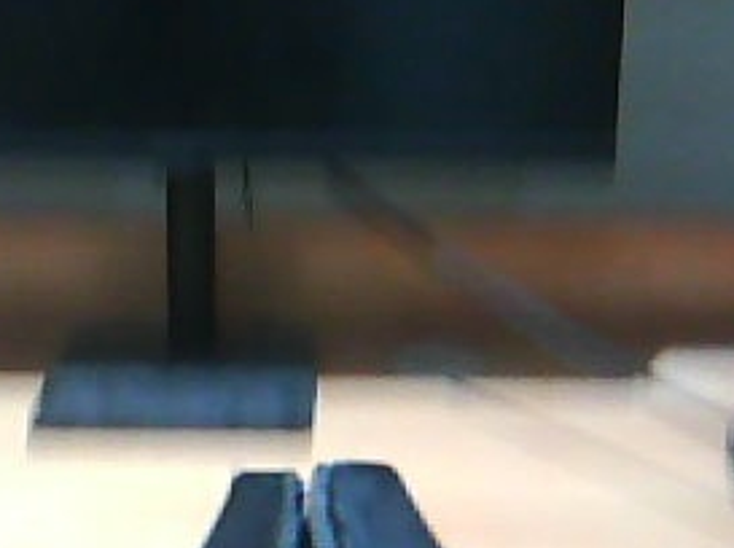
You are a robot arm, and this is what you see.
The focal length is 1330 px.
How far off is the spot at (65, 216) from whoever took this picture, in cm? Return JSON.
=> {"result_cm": 97.2}
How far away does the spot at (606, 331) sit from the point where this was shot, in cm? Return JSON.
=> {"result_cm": 101.7}
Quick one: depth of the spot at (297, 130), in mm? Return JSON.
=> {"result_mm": 846}
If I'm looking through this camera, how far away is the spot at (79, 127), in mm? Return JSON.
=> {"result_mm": 833}
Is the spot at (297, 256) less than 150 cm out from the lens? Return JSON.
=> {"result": true}
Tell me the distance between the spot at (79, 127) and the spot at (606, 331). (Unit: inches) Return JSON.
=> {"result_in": 16.9}
